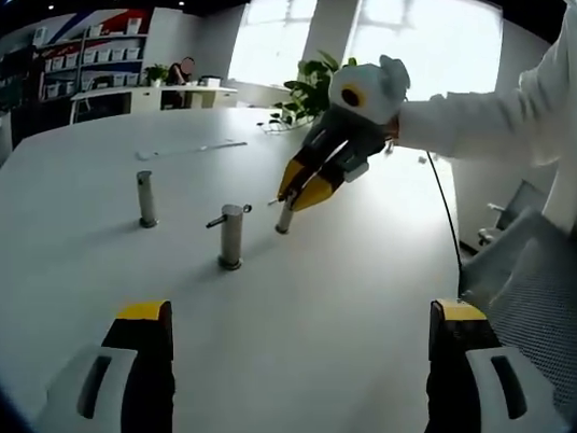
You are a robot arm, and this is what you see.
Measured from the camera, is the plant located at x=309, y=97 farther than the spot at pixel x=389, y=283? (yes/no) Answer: yes
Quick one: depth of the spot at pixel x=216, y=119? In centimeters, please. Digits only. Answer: 82.7
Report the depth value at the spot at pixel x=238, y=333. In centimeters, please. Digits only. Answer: 16.6
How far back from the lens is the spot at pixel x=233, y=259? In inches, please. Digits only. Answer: 8.6
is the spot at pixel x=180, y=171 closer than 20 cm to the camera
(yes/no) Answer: no
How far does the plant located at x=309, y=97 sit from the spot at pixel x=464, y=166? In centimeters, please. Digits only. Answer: 197.0
